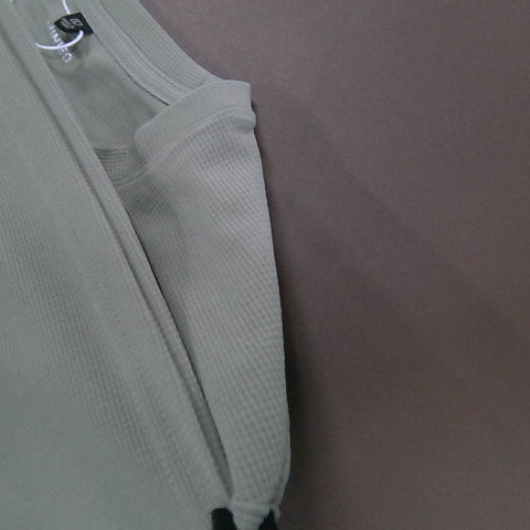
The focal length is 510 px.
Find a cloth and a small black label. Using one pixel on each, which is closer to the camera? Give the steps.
Cloth: pixel (108, 358), depth: about 21.1 cm
Small black label: pixel (72, 22), depth: about 25.8 cm
Compare the depths: 21.1 < 25.8
Closer: cloth
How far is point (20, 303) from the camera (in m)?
0.232
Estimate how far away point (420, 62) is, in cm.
22.3
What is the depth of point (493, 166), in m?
0.211
